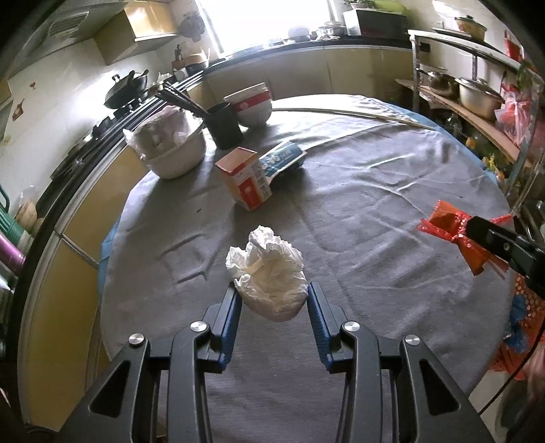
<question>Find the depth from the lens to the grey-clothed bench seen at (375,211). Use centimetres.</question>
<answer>26.0 cm</answer>
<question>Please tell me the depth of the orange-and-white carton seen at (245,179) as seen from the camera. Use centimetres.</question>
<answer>27.8 cm</answer>
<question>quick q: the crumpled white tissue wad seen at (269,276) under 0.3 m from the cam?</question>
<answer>Yes</answer>
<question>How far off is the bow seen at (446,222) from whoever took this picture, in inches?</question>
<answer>4.7 in</answer>
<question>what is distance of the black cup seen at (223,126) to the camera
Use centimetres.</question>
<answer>43.6 cm</answer>
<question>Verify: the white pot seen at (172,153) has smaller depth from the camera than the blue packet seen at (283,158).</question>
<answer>No</answer>
